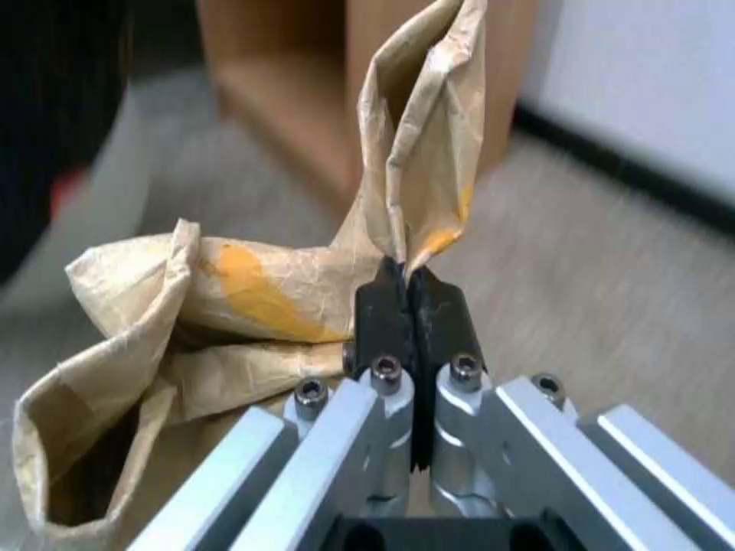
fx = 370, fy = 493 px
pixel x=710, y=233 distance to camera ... 19.1 inches.
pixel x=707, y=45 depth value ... 16.8 inches.
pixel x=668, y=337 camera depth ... 17.3 inches.
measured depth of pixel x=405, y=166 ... 5.0 inches.
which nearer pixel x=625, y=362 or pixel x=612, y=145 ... Pixel x=625, y=362.
